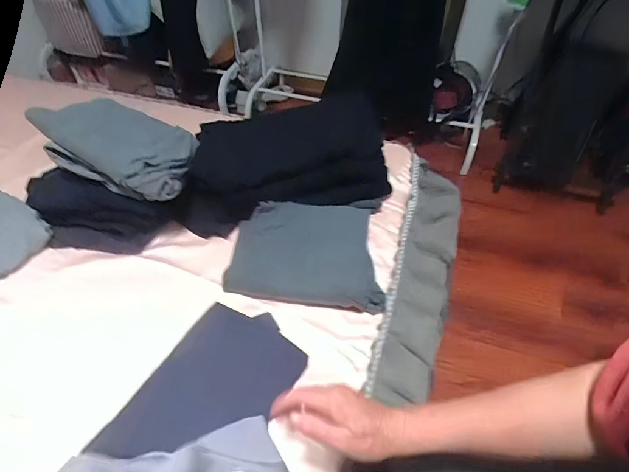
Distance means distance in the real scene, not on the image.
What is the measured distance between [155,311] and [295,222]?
0.271m

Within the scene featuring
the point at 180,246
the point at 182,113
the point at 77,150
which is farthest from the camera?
the point at 182,113

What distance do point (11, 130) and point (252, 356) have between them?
0.973 meters

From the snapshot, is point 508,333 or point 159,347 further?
point 508,333

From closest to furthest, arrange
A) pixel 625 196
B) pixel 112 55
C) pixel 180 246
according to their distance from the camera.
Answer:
pixel 180 246, pixel 625 196, pixel 112 55

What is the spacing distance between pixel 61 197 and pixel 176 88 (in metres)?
1.512

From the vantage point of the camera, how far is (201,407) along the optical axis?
0.739m

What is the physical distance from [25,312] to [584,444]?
0.779 meters

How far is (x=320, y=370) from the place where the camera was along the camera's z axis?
0.573 meters

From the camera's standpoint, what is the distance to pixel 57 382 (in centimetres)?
55.7

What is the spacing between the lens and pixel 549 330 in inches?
46.82

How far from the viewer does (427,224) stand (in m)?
0.859

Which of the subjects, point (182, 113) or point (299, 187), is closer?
point (299, 187)

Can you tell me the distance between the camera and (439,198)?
0.934m

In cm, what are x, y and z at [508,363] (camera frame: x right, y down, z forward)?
(51.9, 34.2, 104.2)

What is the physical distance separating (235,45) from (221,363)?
1.673m

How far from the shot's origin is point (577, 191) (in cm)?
148.0

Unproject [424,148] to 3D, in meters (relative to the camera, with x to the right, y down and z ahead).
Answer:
(0.508, -0.404, 1.799)

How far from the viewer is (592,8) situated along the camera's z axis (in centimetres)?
124.5

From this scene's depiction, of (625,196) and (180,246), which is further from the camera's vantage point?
(625,196)

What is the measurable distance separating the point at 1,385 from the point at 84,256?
0.781 feet

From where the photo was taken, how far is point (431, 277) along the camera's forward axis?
798mm

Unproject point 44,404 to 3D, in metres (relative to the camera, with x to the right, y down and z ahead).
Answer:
(-0.373, 0.233, 0.538)
